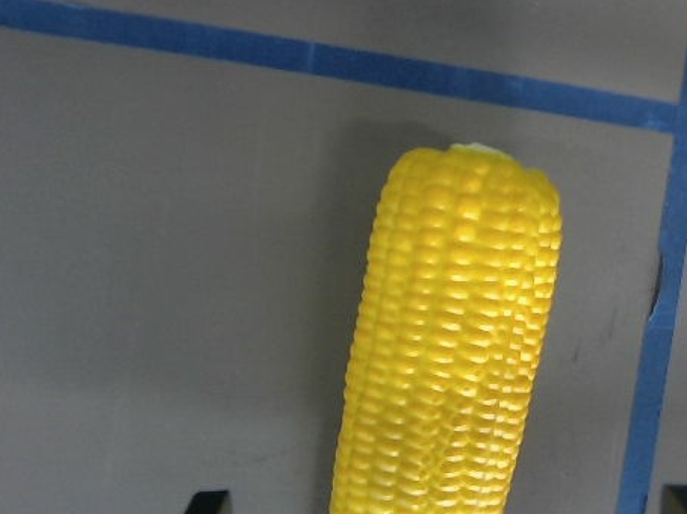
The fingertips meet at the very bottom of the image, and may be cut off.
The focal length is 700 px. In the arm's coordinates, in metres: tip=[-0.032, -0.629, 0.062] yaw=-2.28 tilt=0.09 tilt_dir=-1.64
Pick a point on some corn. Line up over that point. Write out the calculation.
Corn: at (463, 250)
Spot straight below the gripper: (432, 484)
Offset right in the image: about 0.009 m
Offset up in the image: about 0.057 m
Image right, in the arm's axes = (cos(yaw), sin(yaw)) = (cos(-2.28), sin(-2.28)) = (-0.651, -0.759)
Image up, in the arm's axes = (-sin(yaw), cos(yaw)) = (0.759, -0.651)
Move = offset right * image right + offset up * image up = 0.009 * (-0.651, -0.759) + 0.057 * (0.759, -0.651) = (0.037, -0.044) m
New position = tip + move = (-0.032, -0.629) + (0.037, -0.044) = (0.005, -0.673) m
Length of the move = sqrt(0.037^2 + (-0.044)^2) = 0.057 m
Lined up already (within 0.02 m)? 0.057 >= 0.02, so no
